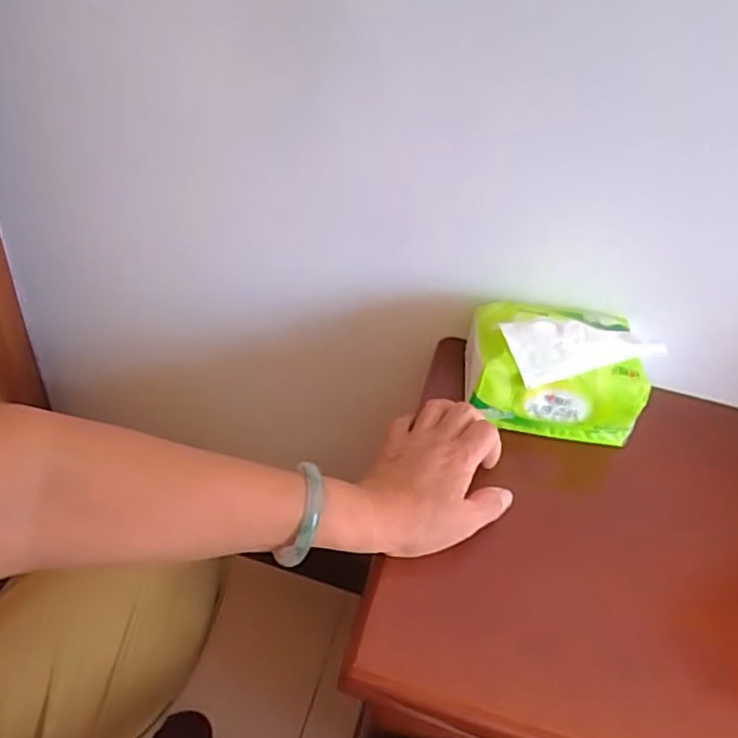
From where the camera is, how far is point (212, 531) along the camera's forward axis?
39.2 cm

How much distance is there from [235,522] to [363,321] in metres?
0.327

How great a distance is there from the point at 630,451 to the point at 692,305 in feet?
0.461

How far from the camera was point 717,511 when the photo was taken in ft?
1.768

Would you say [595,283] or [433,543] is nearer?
[433,543]

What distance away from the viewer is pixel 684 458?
56.5 centimetres

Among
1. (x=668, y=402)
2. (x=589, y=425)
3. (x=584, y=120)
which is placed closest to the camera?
(x=584, y=120)

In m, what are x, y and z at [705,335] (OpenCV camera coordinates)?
(0.304, -0.030, 0.591)

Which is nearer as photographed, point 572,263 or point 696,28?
point 696,28

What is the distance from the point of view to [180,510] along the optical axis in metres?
0.377

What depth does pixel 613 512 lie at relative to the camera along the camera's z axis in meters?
0.529

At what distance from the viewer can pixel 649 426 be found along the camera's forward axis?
574mm

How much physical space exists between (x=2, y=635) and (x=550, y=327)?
1.542 feet

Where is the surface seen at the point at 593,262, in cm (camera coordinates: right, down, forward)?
(18.9, -9.0, 54.8)

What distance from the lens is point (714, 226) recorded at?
501 millimetres

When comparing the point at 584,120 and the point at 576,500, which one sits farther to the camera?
the point at 576,500

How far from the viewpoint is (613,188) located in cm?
46.5

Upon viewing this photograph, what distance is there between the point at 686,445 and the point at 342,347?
1.147 feet

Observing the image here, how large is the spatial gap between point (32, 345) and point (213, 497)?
0.536 metres

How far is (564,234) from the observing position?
1.710 ft

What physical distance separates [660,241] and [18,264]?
68.5 cm

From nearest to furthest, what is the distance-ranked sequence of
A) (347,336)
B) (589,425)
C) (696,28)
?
(696,28) < (589,425) < (347,336)

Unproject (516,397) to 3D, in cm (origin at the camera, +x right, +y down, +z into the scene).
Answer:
(11.7, 2.2, 51.6)
